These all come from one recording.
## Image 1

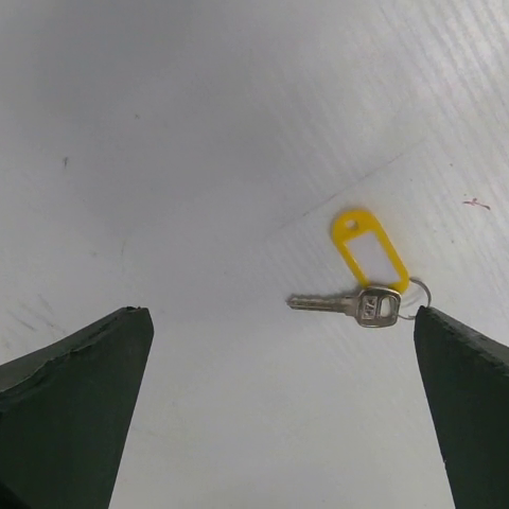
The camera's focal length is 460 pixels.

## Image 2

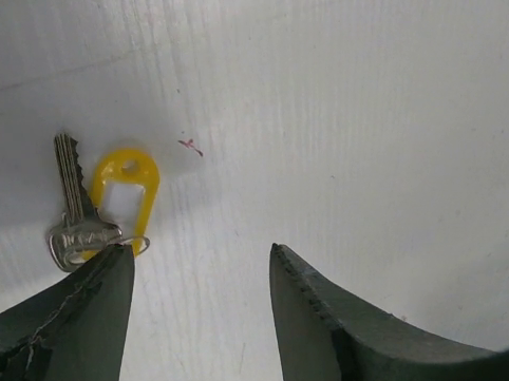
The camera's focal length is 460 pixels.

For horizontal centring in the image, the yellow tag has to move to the right.
